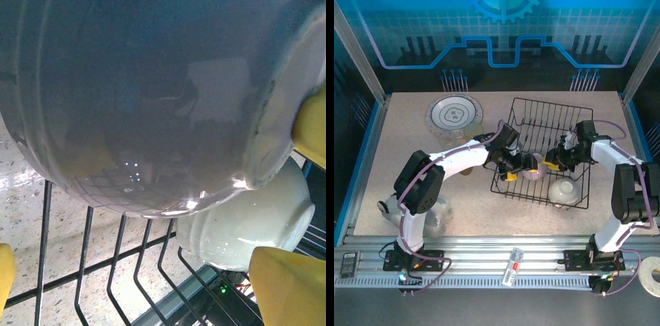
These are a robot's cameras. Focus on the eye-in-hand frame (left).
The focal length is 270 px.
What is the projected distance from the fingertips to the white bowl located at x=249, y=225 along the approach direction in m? 0.074 m.
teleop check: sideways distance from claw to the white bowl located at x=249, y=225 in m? Right by 0.081 m.
